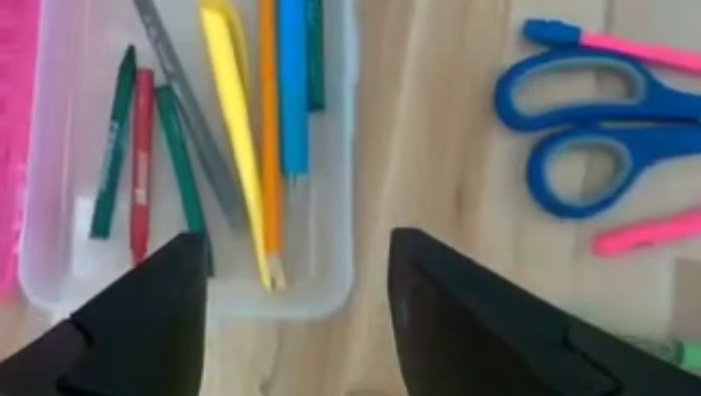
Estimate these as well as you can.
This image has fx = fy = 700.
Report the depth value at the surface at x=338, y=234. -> 30.2 centimeters
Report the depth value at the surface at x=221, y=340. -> 30.4 centimeters
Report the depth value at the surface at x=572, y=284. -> 32.7 centimeters
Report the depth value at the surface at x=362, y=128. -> 32.3 centimeters
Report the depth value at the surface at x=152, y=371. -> 6.7 centimeters
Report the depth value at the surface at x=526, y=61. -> 32.8 centimeters
